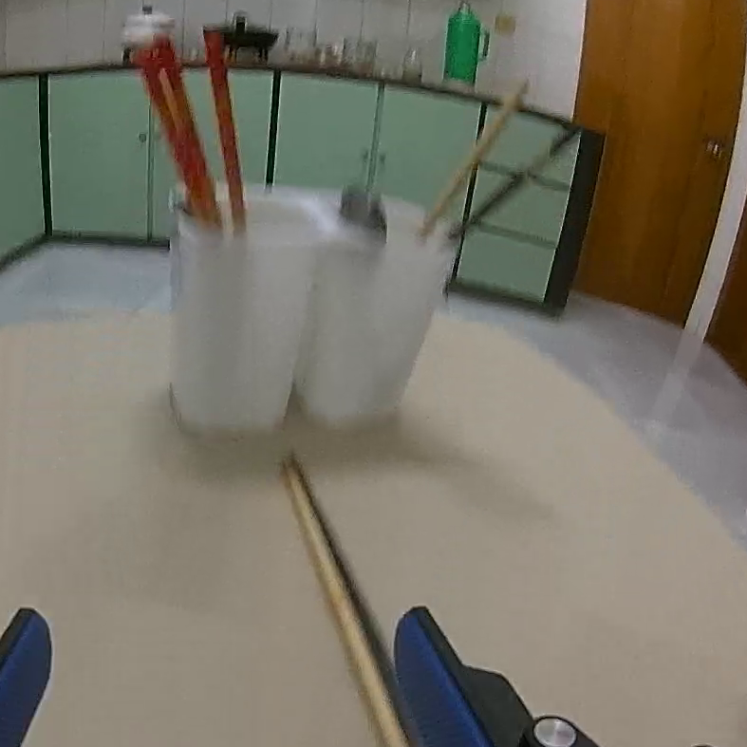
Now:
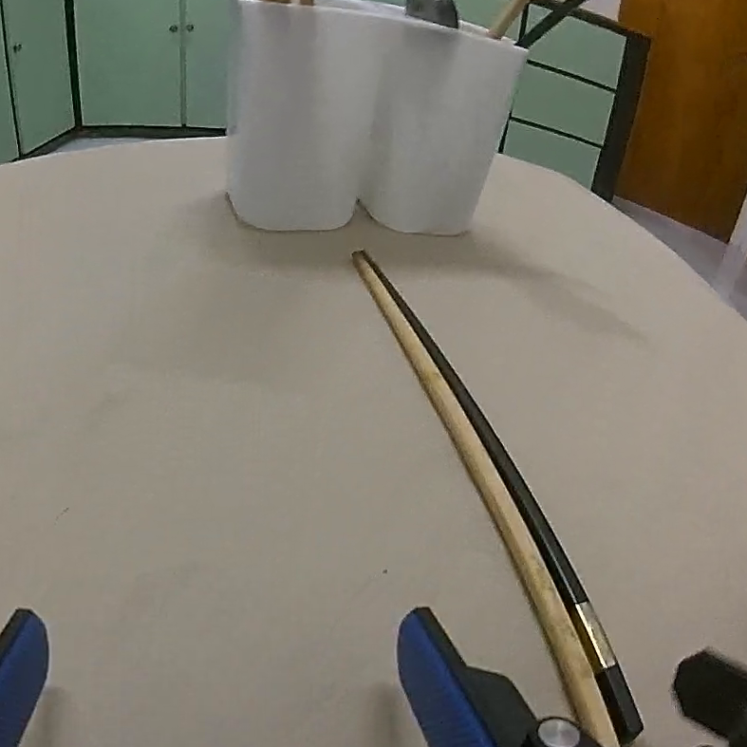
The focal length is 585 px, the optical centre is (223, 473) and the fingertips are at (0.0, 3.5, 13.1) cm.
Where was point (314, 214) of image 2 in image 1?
[250, 410]
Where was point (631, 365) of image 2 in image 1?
[542, 554]
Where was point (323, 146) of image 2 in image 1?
[257, 356]
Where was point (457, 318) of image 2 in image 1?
[375, 528]
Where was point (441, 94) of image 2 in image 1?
[370, 301]
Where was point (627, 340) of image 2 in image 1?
[543, 522]
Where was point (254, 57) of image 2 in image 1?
[194, 278]
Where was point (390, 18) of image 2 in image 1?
[319, 236]
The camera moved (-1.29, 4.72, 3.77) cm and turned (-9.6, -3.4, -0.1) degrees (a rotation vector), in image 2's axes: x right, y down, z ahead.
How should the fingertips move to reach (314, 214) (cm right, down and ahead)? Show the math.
Same point in image 1: (250, 410)
Lens distortion: too large to triangulate
Depth by eye: about 27.5 cm
Right of the camera: about 4.6 cm
Down from the camera: about -13.2 cm
From the fingertips = (right, down, depth) - fingertips = (4.6, -13.2, 27.5) - (0.0, 3.5, 13.1) = (4.6, -16.7, 14.4) cm
Between the fingers? no
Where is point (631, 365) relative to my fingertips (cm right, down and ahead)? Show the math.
Same point in image 1: (542, 554)
Lens distortion: too large to triangulate
Depth by eye: about 21.8 cm
Right of the camera: about 18.8 cm
Down from the camera: about -5.0 cm
From the fingertips = (right, down, depth) - fingertips = (18.8, -5.0, 21.8) - (0.0, 3.5, 13.1) = (18.8, -8.5, 8.7) cm
Between the fingers? no
